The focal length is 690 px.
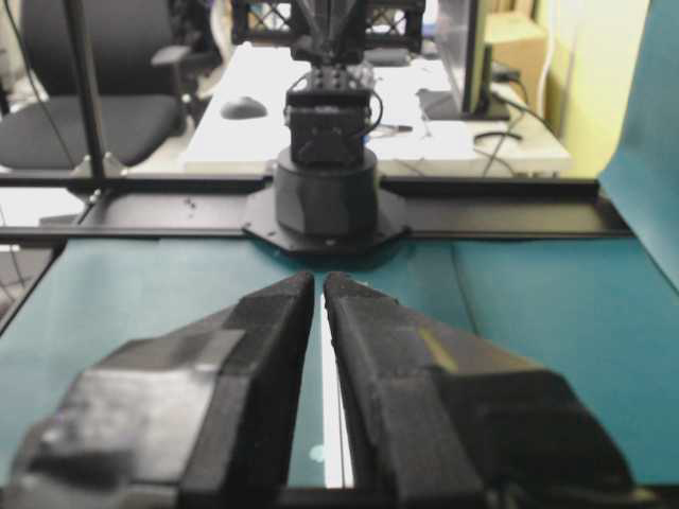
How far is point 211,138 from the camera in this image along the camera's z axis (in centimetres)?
109.6

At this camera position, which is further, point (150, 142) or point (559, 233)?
point (150, 142)

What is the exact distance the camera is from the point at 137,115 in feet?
6.33

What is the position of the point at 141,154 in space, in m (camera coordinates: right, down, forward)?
(-0.484, -0.277, 1.726)

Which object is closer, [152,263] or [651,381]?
[651,381]

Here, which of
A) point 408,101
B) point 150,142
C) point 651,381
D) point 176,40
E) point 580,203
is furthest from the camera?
point 176,40

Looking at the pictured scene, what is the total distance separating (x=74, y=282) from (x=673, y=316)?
0.57m

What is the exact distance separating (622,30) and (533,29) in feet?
1.41

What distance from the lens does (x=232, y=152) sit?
1.04 meters

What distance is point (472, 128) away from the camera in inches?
44.44

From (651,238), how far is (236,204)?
0.47 metres

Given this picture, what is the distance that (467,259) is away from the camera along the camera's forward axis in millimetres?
723

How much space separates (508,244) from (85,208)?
49.7cm

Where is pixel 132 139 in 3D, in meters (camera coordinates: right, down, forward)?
(-0.517, -0.320, 1.758)

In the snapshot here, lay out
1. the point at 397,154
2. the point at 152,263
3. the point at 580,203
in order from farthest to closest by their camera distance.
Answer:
the point at 397,154
the point at 580,203
the point at 152,263

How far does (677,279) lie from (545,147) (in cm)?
43.0

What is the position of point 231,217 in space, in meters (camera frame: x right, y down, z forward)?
(-0.120, -0.055, 0.805)

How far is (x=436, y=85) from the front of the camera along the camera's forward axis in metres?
1.34

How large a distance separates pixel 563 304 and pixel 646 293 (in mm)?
88

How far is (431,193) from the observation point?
859 millimetres

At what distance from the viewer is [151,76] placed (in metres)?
2.05

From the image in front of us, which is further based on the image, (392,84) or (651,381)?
(392,84)

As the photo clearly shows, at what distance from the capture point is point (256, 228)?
72.6cm
